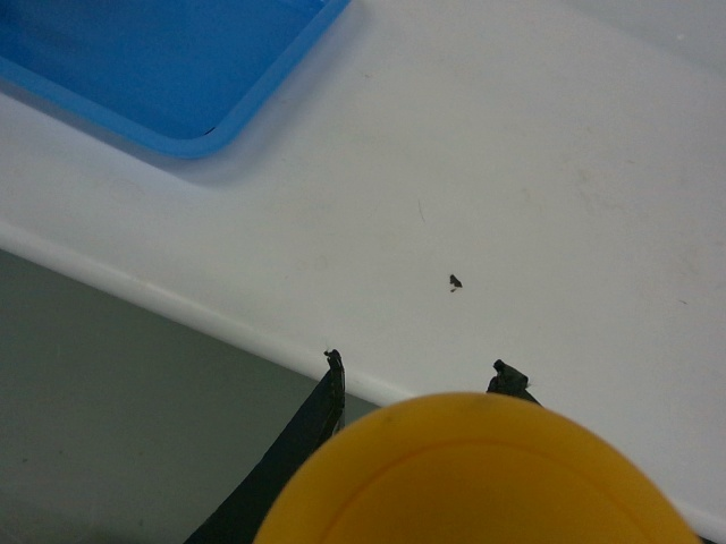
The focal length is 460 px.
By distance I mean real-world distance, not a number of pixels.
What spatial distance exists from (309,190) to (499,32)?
0.291 meters

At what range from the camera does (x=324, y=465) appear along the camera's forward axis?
0.213 ft

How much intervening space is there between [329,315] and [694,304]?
0.935 feet

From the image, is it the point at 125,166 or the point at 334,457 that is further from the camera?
the point at 125,166

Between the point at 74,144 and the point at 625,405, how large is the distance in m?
0.389

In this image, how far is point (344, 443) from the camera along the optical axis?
0.067m

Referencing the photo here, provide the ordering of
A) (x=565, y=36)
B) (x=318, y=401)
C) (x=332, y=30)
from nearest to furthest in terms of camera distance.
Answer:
(x=318, y=401) → (x=332, y=30) → (x=565, y=36)

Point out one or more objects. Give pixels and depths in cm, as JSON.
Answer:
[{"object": "yellow button", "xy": [477, 477], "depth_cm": 6.0}, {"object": "tray", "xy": [170, 69], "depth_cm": 32.7}]

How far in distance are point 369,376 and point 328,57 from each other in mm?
267

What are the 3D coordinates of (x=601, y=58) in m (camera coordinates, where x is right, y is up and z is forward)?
(0.244, 0.235, 0.478)

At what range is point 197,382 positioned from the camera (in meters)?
0.248

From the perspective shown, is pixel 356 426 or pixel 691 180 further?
pixel 691 180

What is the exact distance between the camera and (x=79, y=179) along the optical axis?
0.901 feet

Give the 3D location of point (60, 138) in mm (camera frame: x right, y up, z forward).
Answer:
(-194, 89, 284)

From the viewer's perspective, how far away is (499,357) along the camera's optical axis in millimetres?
288

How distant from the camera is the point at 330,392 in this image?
0.295 feet

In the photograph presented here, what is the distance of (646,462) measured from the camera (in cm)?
28.0

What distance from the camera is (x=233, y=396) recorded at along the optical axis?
249 mm
